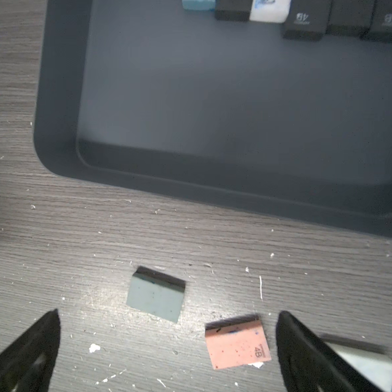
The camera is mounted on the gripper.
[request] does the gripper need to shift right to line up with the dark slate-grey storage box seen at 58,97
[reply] no
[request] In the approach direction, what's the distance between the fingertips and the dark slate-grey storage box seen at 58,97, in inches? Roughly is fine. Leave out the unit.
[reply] 4
